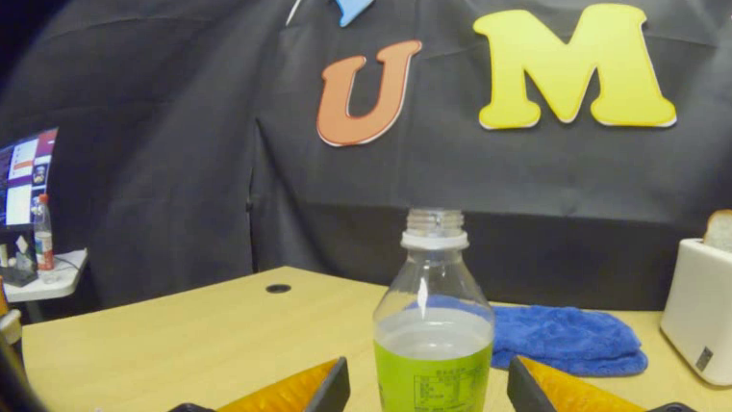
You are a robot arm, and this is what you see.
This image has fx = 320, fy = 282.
The depth of pixel <283, 233> is 37 inches.
The distance from the camera to the blue cloth at <568, 339> is 12 inches.
Between pixel <495, 253> and pixel <255, 401>, the one more in the foreground is pixel <255, 401>.
Relative to the camera, pixel <612, 366> sits at a depth of 9 inches.
Of pixel <660, 351> and pixel <473, 115>, the one in front from the camera's view is pixel <660, 351>.
As the crow flies, the blue cloth at <568, 339> to pixel <612, 366> is 3 inches.
